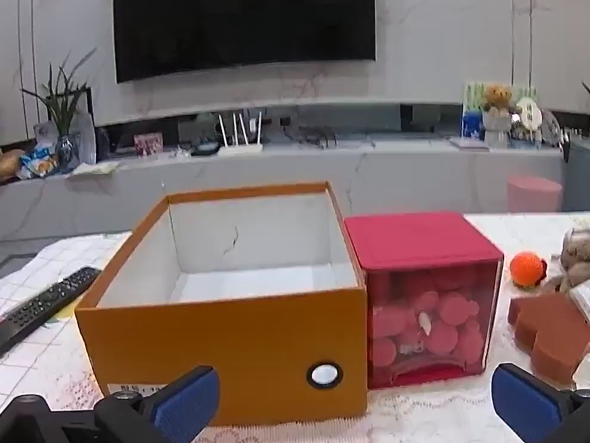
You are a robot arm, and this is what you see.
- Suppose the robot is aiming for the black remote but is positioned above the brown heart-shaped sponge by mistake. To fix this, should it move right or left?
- left
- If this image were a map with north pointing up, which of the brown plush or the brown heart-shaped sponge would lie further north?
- the brown plush
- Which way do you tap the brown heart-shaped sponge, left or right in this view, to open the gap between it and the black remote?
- right
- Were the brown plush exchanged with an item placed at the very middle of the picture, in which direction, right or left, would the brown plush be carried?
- left
